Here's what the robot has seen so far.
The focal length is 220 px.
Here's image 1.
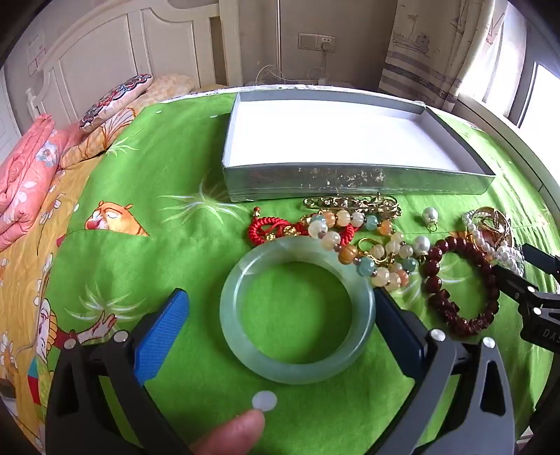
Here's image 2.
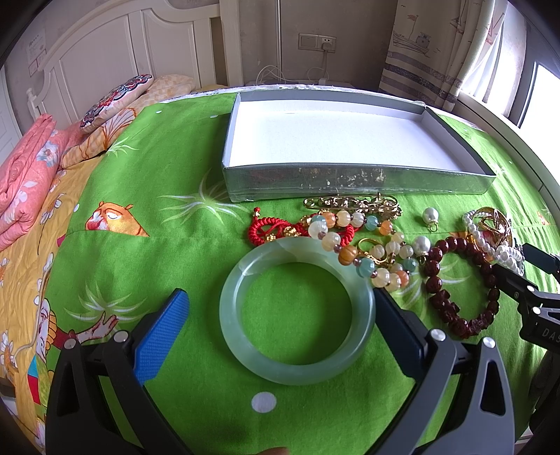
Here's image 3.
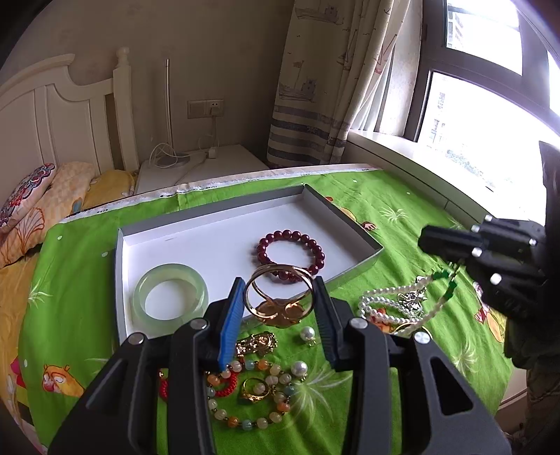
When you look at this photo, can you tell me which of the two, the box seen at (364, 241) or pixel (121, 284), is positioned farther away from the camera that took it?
box seen at (364, 241)
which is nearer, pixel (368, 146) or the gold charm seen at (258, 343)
gold charm seen at (258, 343)
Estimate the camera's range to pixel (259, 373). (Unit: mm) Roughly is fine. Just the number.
150
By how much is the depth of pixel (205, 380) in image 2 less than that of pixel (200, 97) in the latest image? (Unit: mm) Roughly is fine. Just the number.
722
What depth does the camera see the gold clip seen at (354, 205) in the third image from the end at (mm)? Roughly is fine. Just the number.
149
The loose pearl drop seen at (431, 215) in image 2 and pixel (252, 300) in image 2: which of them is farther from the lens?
loose pearl drop seen at (431, 215) in image 2
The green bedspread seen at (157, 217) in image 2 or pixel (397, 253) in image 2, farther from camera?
green bedspread seen at (157, 217) in image 2
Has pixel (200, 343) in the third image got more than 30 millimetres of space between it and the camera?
Yep
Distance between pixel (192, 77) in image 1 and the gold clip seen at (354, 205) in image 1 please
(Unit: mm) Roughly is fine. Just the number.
1034
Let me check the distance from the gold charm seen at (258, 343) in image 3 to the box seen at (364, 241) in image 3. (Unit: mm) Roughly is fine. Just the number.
183
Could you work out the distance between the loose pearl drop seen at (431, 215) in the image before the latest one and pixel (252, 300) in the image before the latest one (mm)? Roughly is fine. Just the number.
145
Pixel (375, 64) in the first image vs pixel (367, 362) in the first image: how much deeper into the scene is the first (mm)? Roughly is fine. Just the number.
666
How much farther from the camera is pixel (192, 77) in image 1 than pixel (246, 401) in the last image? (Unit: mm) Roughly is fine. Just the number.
633
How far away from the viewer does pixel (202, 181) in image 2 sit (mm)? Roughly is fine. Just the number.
171
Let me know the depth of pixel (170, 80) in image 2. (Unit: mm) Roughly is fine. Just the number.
679
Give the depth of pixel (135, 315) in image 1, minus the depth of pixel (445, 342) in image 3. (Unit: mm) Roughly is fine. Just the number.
-66
